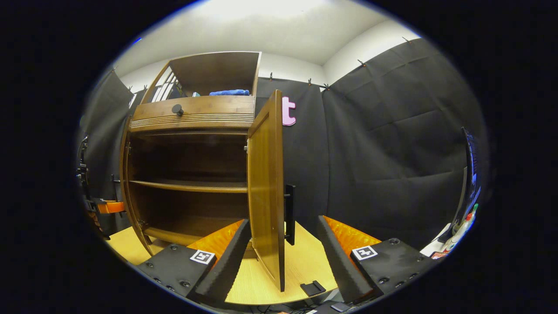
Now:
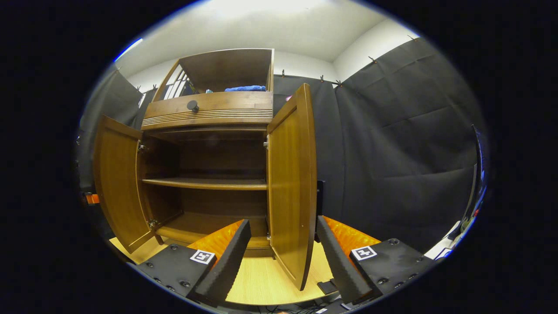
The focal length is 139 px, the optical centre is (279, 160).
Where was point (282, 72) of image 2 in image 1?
[270, 75]
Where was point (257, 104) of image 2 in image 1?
[239, 109]
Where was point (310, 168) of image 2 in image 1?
[277, 172]
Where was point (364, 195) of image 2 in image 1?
[349, 197]
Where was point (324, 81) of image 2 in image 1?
[311, 85]
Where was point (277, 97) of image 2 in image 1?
[264, 100]
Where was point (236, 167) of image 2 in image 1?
[220, 169]
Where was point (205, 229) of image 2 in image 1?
[191, 230]
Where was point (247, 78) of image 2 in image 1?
[235, 80]
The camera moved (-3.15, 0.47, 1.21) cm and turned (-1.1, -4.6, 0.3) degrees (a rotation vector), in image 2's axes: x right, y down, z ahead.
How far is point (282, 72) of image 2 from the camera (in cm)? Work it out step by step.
In image 1: (270, 75)
Lens distortion: too large to triangulate
Depth ~ 112.4 cm
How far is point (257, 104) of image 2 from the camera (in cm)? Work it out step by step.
In image 1: (239, 109)
Lens distortion: too large to triangulate
Depth ~ 46.1 cm
